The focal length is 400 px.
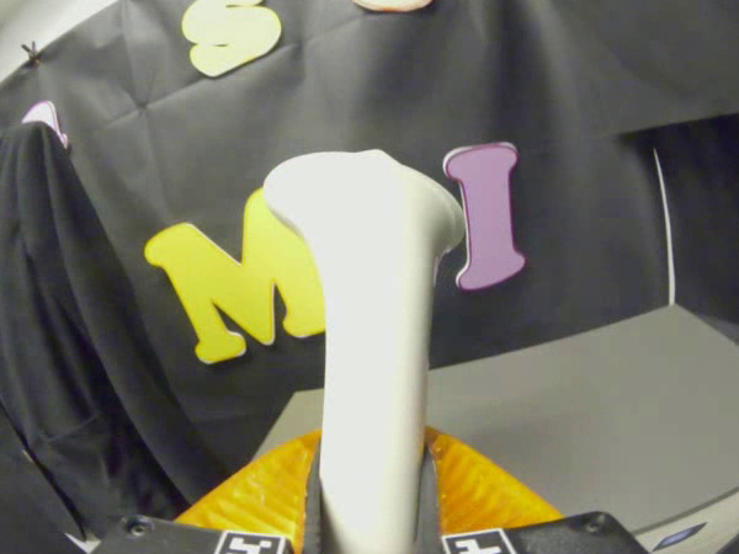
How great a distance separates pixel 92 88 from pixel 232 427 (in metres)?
0.925

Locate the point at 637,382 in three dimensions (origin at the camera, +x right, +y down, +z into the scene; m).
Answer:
(0.247, 0.113, 0.293)

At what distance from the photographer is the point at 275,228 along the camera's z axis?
0.661 metres

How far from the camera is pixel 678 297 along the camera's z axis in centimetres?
62.0

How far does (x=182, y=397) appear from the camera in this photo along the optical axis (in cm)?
73.2

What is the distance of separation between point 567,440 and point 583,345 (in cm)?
17.6

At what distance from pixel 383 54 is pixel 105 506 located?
845mm

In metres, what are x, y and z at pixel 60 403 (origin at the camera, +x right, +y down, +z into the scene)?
(-0.303, 0.143, 0.279)

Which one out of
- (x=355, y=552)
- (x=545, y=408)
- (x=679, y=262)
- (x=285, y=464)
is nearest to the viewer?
(x=355, y=552)

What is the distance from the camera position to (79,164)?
2.123ft

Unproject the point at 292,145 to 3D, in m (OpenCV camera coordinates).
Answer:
(-0.133, -0.257, 0.639)

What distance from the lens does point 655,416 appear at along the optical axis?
0.784ft

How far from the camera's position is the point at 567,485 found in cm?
21.4

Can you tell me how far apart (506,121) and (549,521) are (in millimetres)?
690

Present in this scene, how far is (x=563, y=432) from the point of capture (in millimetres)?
274

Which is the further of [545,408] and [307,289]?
[307,289]

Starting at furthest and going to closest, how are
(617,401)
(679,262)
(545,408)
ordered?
(679,262), (545,408), (617,401)

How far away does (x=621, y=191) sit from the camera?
0.597 m

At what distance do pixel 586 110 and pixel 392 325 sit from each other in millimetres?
673

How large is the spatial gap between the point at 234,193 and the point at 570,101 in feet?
2.057

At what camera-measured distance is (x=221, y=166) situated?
25.41 inches

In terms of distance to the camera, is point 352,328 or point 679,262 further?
point 679,262
